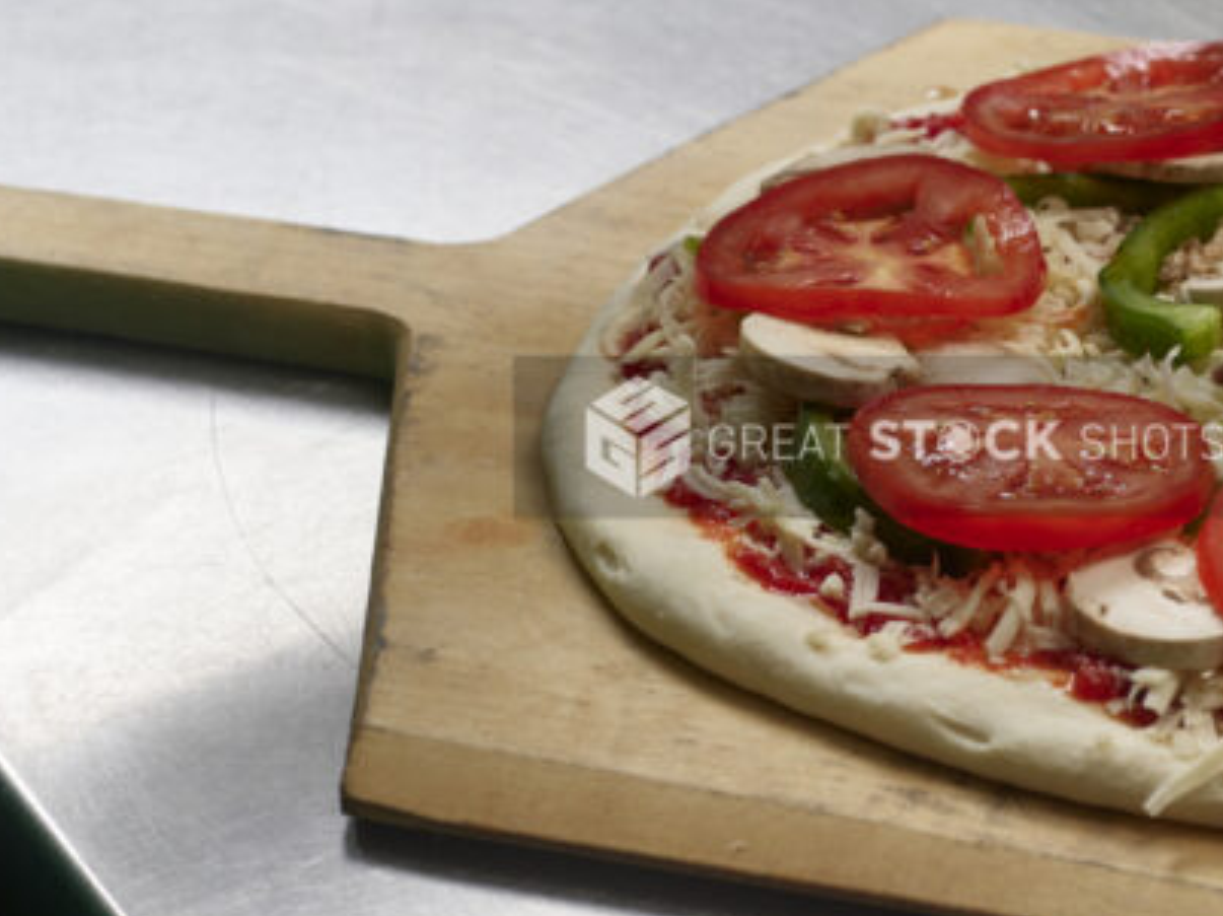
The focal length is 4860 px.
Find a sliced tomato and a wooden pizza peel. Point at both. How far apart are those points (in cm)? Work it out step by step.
Sliced tomato: pixel (1029, 467), depth ~ 90.8 cm
Wooden pizza peel: pixel (926, 841), depth ~ 84.0 cm
Gap across the image ~ 6.7 cm
Depth gap = 90.8 - 84.0 = 6.8 cm
Distance = sqrt(gap across the image**2 + depth gap**2) = sqrt(6.7**2 + 6.8**2) = 9.5 cm
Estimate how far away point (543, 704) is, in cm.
87.7
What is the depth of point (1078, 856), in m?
0.838
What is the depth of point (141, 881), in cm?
84.1
